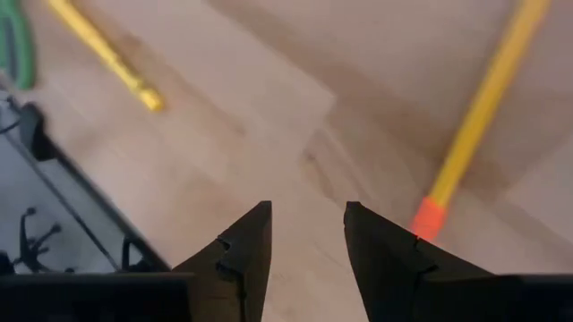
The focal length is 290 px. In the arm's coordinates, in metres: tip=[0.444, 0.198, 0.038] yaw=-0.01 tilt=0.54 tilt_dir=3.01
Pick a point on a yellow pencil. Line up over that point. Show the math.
Yellow pencil: pixel (474, 116)
Spot straight below the gripper: (350, 177)
Gap right in the image ~ 0.048 m
Gap up in the image ~ 0.033 m
Image right, in the arm's axes = (cos(yaw), sin(yaw)) = (cos(-0.01), sin(-0.01)) = (1.000, -0.010)
Image up, in the arm's axes = (-sin(yaw), cos(yaw)) = (0.010, 1.000)
Move = gap right * image right + gap up * image up = 0.048 * (1.000, -0.010) + 0.033 * (0.010, 1.000) = (0.048, 0.033) m
New position = tip + move = (0.444, 0.198) + (0.048, 0.033) = (0.492, 0.231) m
Length of the move = sqrt(0.048**2 + 0.033**2) = 0.058 m
Already lined up (within 0.02 m)? 0.058 >= 0.02, so no
